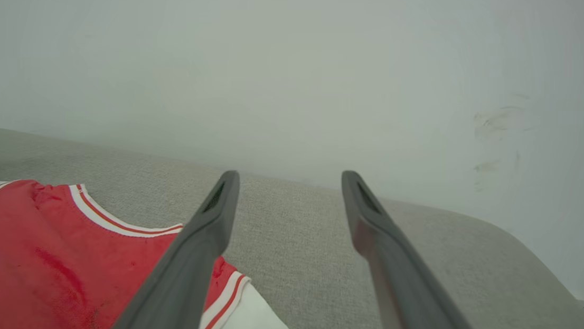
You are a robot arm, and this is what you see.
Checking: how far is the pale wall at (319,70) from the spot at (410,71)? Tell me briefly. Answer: Around 16.6 centimeters, point to point.
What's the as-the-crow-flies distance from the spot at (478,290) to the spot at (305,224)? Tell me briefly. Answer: The distance is about 19.1 centimeters.
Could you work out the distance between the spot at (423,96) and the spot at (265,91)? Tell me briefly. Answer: It comes to 30.6 centimeters.
